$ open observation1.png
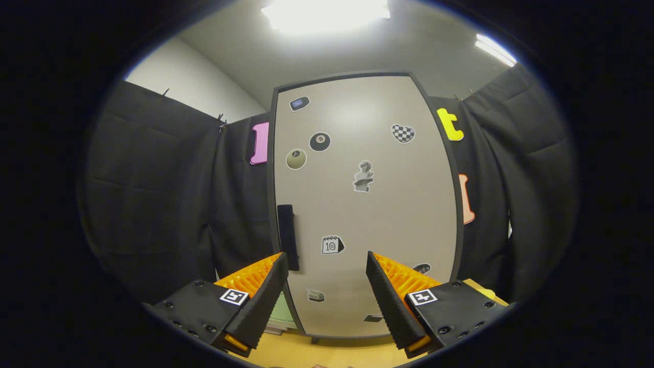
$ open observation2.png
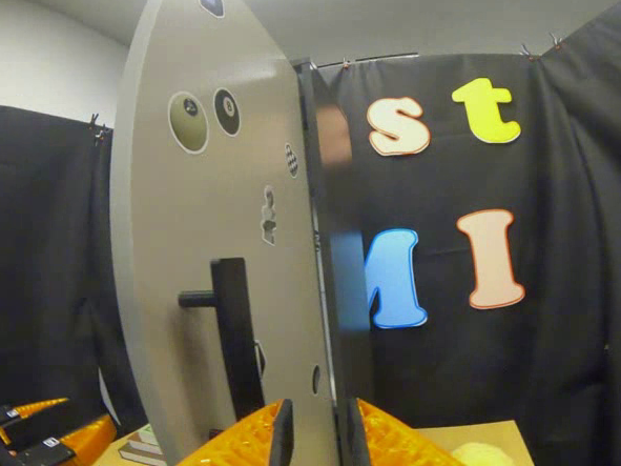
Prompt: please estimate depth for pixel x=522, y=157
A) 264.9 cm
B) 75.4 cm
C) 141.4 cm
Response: B

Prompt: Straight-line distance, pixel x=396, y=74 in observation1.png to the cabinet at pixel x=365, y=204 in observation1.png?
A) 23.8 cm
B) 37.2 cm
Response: B

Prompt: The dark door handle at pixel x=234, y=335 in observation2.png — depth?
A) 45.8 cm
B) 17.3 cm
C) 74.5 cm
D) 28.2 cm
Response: B

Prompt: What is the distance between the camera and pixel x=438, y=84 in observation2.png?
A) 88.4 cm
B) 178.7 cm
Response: A

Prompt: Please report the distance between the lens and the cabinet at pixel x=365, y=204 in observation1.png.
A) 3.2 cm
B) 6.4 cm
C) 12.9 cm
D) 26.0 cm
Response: D

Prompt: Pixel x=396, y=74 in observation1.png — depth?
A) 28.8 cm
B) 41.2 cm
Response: A

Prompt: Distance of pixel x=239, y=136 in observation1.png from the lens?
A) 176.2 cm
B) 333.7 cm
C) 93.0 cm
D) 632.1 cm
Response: C

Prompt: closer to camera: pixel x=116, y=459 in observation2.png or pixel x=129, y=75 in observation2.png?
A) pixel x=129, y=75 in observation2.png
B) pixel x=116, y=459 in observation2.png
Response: A

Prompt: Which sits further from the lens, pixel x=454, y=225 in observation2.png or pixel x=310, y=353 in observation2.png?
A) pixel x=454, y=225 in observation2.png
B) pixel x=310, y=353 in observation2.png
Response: A

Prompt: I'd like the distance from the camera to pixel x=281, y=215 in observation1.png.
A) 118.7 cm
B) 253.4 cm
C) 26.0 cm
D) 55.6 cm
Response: C

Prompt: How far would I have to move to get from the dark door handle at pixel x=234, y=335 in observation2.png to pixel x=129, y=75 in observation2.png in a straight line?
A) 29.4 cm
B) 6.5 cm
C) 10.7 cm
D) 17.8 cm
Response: D

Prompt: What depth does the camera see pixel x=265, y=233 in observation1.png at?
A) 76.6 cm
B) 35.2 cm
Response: A

